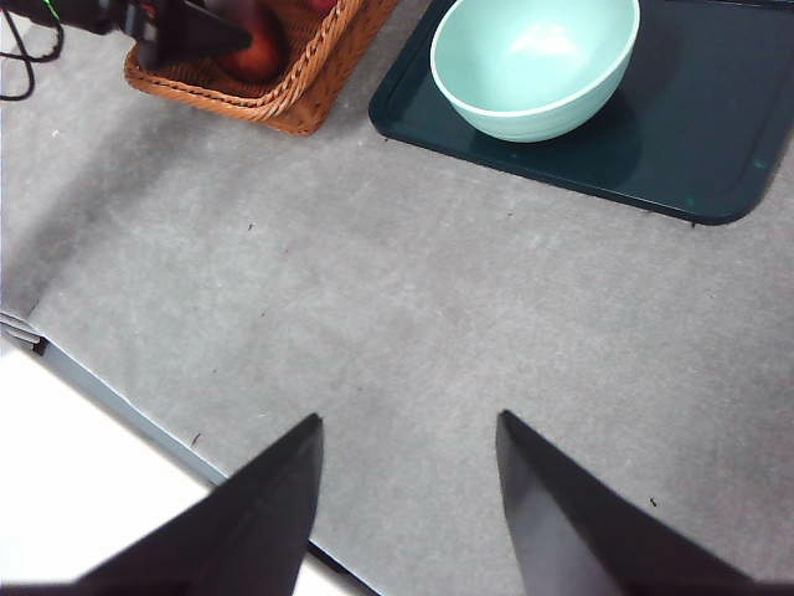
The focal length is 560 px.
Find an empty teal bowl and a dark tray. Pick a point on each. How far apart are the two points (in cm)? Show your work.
Empty teal bowl: pixel (534, 63), depth ≈ 38.3 cm
Dark tray: pixel (707, 138), depth ≈ 32.3 cm
Gap across the image ≈ 11.0 cm
Depth gap = 38.3 - 32.3 = 6.0 cm
Straight-line distance = √(gap across the image² + depth gap²) = √(11.0² + 6.0²) = 12.5 cm
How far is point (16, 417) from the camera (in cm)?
43.2
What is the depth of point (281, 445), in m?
0.10
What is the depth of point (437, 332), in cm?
33.7
